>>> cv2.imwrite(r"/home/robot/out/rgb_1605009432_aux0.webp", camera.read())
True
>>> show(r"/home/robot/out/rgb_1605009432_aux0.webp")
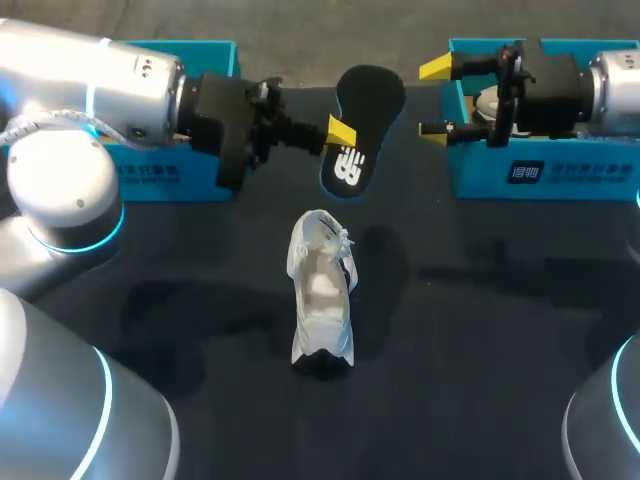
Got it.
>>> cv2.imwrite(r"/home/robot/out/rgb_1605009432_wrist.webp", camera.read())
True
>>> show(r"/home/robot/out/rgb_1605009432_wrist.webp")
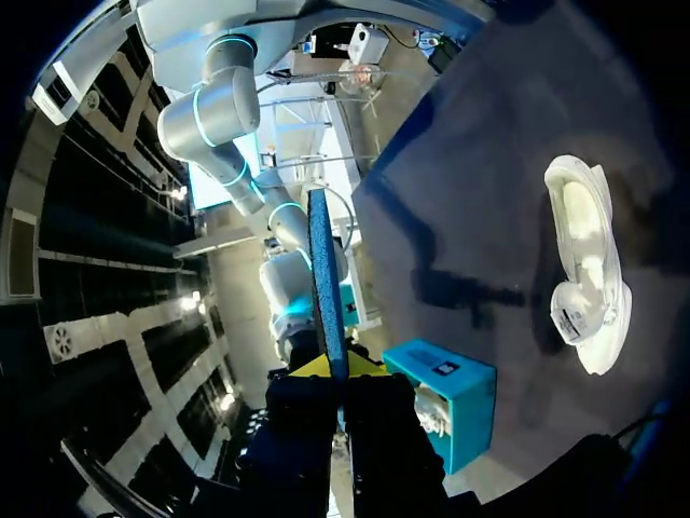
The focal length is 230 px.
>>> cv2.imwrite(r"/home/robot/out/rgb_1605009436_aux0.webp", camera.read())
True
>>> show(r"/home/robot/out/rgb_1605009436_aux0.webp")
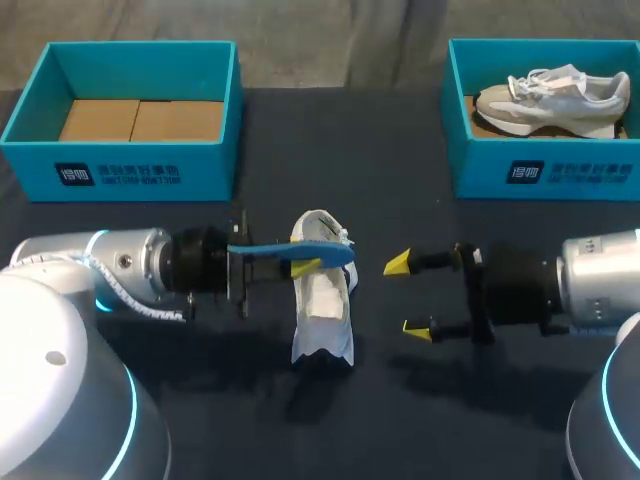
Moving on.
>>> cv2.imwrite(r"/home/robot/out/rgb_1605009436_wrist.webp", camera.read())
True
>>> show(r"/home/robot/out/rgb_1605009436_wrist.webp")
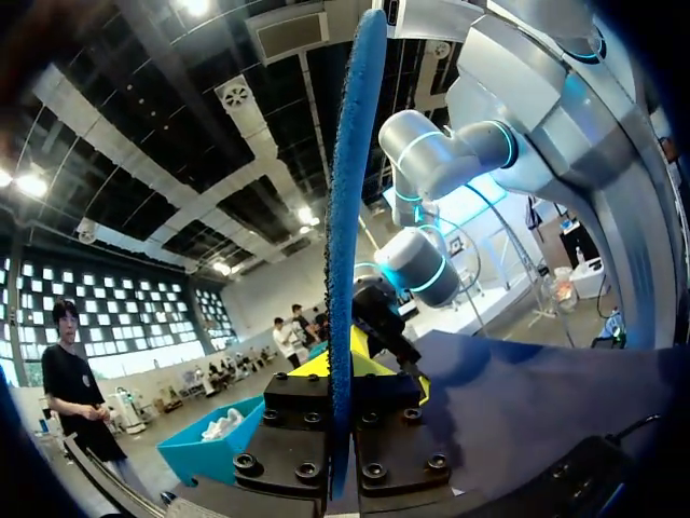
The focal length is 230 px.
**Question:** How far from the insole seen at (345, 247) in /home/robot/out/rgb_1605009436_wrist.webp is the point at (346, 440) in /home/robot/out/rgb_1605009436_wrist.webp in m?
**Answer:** 0.07

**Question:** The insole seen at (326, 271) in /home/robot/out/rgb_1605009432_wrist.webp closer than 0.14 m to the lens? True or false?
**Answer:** true

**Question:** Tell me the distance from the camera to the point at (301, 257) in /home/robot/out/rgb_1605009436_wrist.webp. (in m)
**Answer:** 7.92

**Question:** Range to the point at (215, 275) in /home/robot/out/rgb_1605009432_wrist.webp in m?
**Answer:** 6.50

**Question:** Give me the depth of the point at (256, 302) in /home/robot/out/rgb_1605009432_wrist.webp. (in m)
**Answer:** 6.80

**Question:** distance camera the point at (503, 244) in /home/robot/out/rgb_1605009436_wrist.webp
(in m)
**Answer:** 2.66

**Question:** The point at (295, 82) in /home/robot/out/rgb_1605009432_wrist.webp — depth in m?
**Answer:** 2.30

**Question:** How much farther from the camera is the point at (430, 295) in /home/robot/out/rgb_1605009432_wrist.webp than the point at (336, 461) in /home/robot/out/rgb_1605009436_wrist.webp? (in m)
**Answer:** 0.55

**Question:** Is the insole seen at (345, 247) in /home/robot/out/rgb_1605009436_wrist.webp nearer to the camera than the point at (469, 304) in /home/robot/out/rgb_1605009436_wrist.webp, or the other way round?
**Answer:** insole seen at (345, 247) in /home/robot/out/rgb_1605009436_wrist.webp

